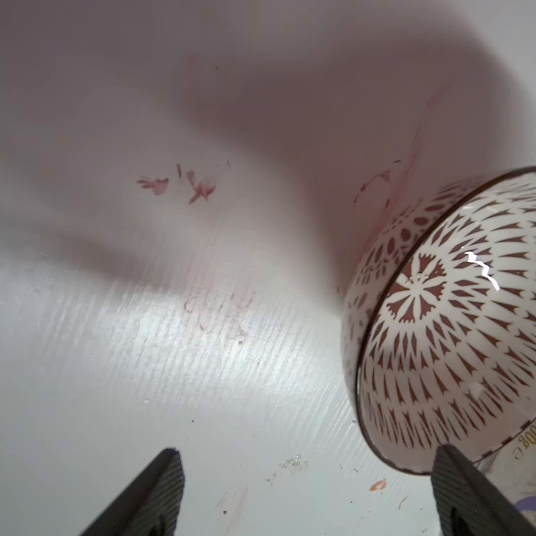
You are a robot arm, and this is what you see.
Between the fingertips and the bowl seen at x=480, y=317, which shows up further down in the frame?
the fingertips
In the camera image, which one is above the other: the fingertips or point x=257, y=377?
point x=257, y=377
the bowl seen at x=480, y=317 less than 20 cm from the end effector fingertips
yes
